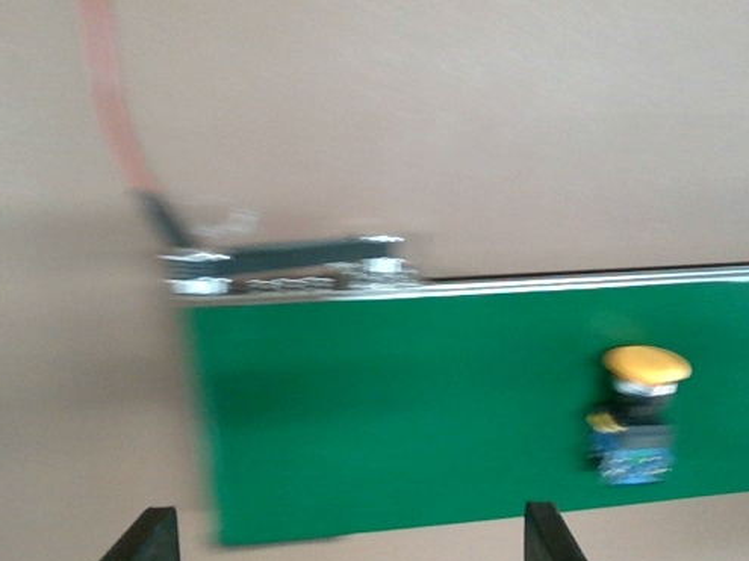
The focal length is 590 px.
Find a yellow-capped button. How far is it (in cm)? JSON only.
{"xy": [640, 365], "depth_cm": 34.0}
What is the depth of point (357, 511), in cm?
35.3
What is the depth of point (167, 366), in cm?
38.7
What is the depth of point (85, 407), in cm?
38.7
